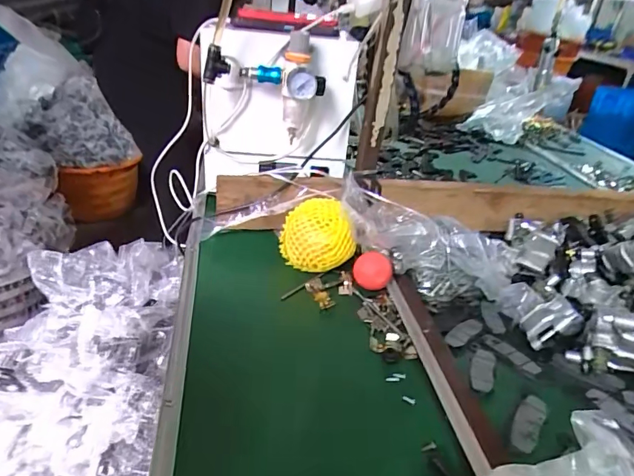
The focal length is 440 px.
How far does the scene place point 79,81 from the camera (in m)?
2.048

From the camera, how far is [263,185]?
0.658 m

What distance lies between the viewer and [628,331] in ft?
1.434

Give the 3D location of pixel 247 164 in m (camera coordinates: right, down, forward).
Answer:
(-0.111, -0.118, 0.713)

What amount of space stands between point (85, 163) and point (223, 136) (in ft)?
4.938

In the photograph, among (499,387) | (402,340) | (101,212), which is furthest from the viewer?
(101,212)

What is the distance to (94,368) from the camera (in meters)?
0.667

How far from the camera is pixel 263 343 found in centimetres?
51.7

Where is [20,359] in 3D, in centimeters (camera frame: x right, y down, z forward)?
(-45.7, 18.7, 68.5)

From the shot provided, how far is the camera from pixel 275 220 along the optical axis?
2.252 ft

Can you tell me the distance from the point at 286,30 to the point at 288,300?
415mm

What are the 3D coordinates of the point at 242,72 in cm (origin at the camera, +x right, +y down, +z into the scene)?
(-10.7, -23.7, 63.8)

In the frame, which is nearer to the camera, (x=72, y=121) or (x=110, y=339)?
(x=110, y=339)

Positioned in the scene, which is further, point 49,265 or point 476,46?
point 476,46

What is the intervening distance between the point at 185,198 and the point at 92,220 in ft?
6.199

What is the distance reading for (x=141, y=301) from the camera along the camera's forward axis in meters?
0.814

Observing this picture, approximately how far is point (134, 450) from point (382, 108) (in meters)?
0.648

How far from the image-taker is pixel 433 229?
1.978 feet

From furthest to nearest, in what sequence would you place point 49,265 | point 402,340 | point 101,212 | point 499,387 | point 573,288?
point 101,212
point 49,265
point 573,288
point 402,340
point 499,387

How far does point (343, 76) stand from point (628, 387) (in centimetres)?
50.3

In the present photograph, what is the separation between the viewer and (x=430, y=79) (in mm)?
1397

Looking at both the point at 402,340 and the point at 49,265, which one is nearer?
the point at 402,340

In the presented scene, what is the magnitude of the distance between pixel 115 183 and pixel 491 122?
165.5cm
